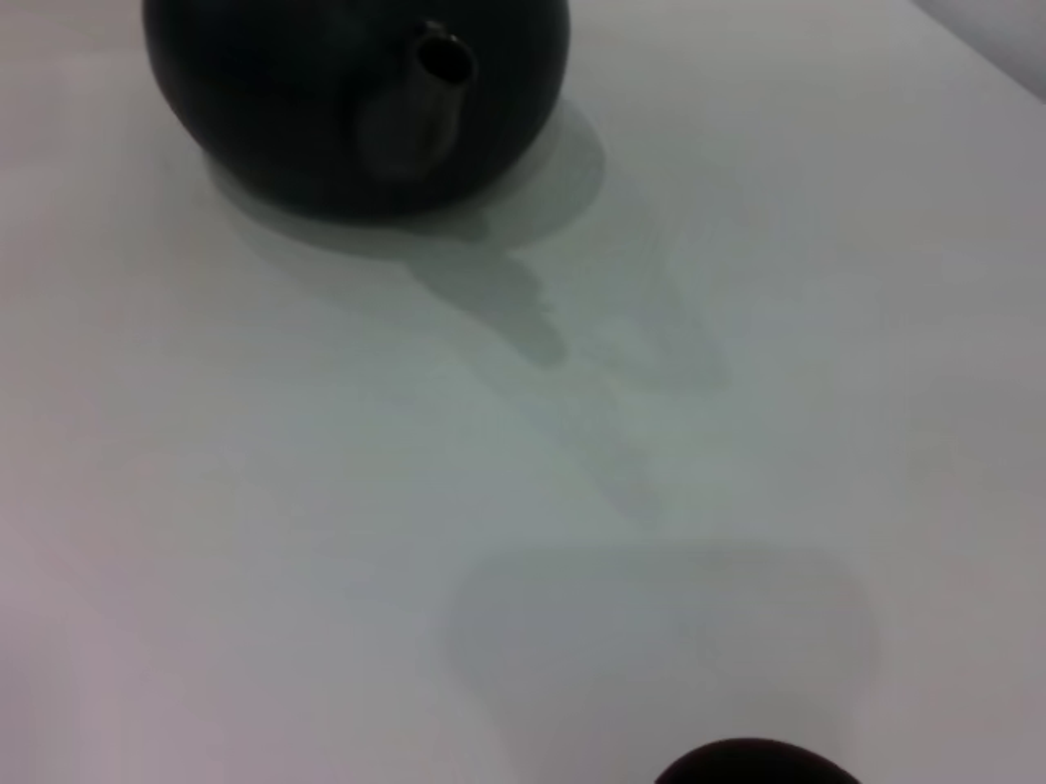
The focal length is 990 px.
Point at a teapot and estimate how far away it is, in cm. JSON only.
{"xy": [353, 97], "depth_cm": 26.4}
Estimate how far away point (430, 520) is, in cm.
24.4
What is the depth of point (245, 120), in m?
0.278
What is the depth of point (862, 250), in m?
0.337
